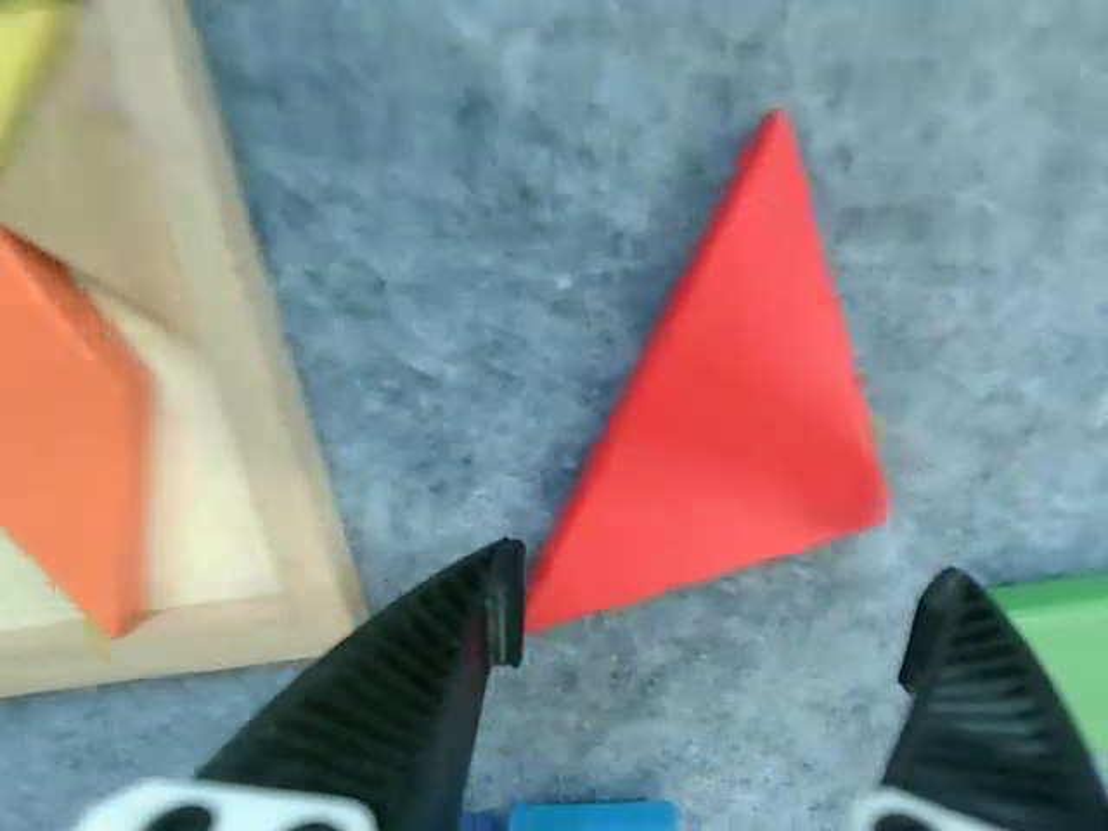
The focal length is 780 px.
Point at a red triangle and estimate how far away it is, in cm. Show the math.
Pixel: (733, 459)
Endpoints: (639, 363), (883, 486)
Size in pixels = √((883 - 639)² + (486 - 363)²) = 273 px
Physical size ≈ 4.5 cm
Depth = focal length · physical size / size in pixels = 780 · 4.5 / 273 = 12.9 cm
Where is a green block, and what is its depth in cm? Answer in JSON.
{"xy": [1060, 615], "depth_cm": 13.1}
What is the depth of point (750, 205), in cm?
11.1
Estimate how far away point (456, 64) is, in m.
0.112
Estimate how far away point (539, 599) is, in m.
0.135
